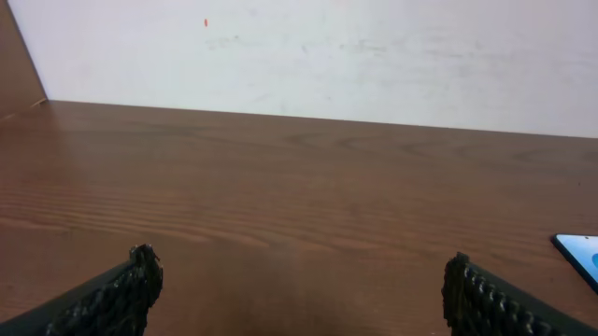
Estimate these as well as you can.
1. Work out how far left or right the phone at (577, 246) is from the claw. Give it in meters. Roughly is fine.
0.30 meters right.
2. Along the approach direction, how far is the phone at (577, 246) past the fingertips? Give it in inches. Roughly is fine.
7 inches.
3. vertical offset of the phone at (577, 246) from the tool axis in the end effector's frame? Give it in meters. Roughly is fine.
0.15 meters down.
